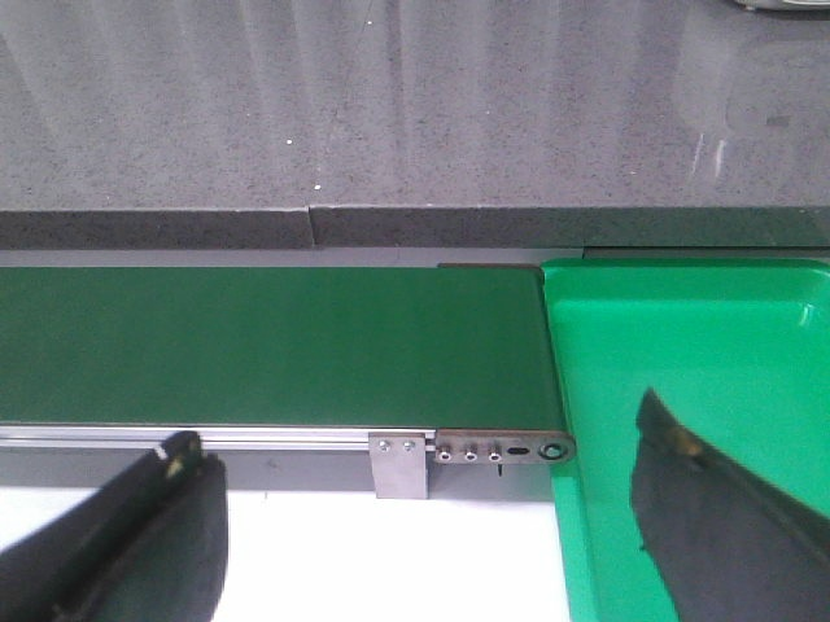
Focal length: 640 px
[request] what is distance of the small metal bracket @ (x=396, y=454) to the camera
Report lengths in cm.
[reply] 38.1
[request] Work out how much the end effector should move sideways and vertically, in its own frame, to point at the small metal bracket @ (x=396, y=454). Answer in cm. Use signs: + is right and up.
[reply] -1.3, -15.1
